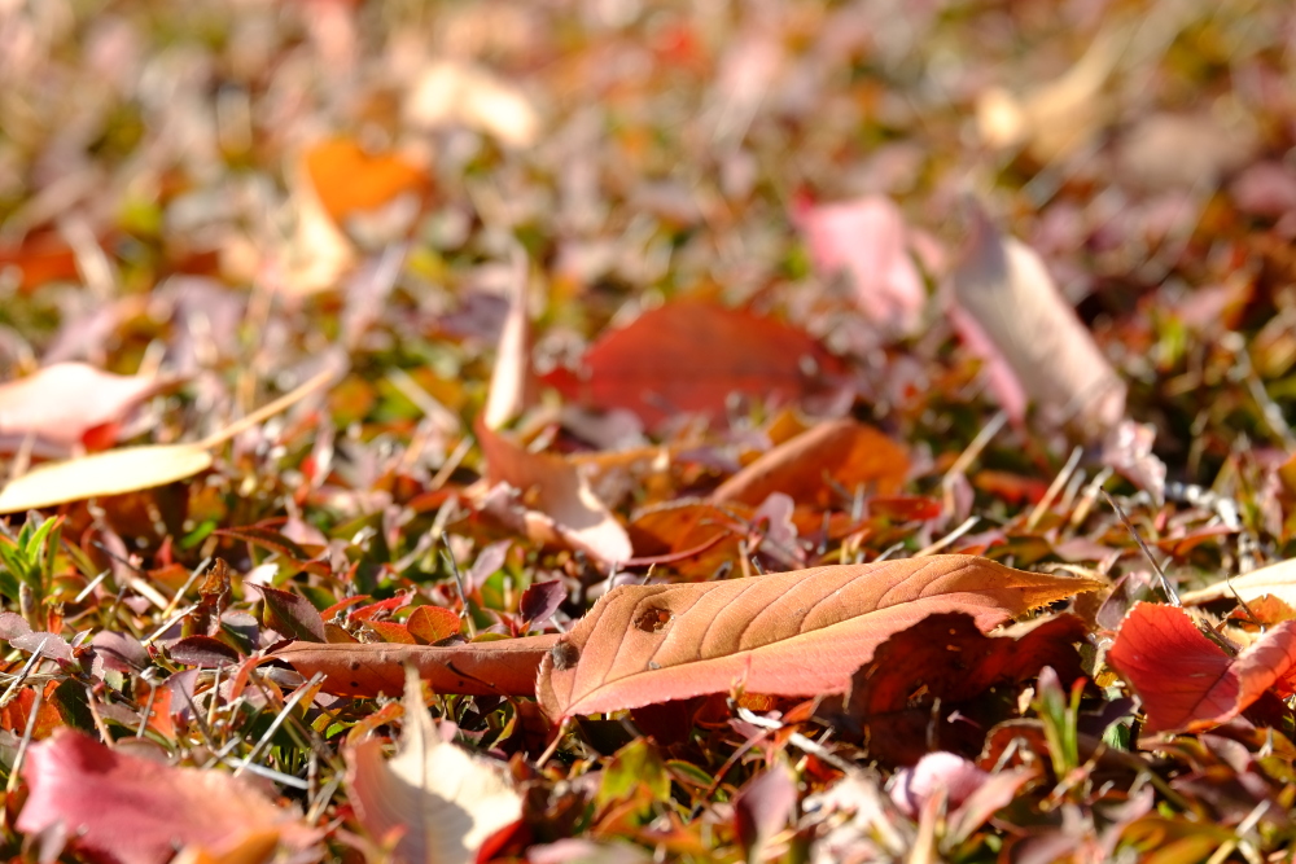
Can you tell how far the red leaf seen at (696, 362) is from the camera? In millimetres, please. 415 millimetres
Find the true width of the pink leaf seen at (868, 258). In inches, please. 0.8 inches
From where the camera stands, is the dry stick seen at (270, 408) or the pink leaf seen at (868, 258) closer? The dry stick
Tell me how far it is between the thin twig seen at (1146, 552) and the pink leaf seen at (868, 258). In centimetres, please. 17.1 centimetres
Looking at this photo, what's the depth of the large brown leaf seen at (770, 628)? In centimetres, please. 31.3 centimetres
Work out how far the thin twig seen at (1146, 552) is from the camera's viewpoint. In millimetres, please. 320 millimetres
